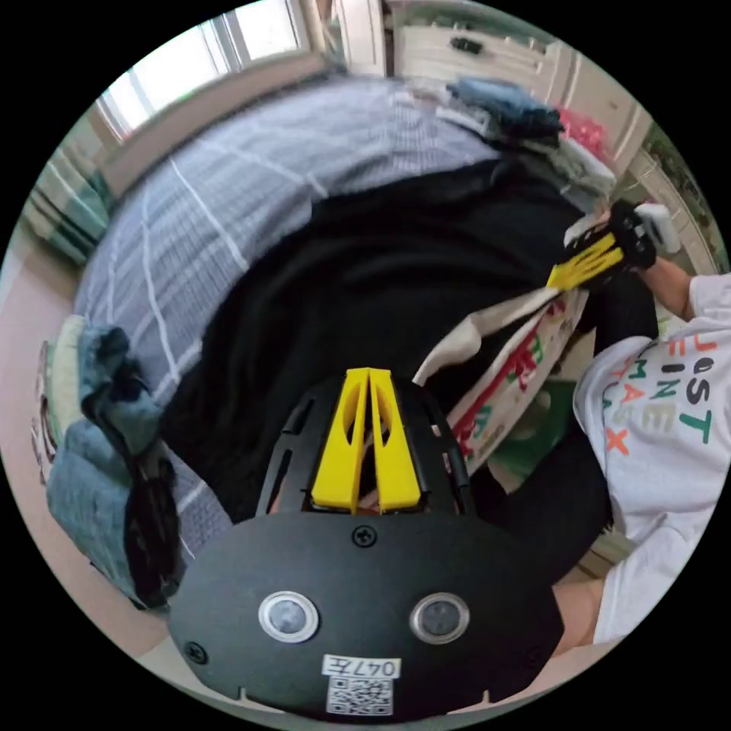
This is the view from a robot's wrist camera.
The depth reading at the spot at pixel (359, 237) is 28.7cm.
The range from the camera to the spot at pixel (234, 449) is 20.5cm.
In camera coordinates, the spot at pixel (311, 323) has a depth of 25.6cm.
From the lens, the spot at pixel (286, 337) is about 24.7cm away.
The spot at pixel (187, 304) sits 30.1cm from the camera.
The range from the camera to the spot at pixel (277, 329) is 24.7cm.
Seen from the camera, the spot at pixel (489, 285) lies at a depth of 27.4cm.
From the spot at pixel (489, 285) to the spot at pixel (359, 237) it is 21.0cm.
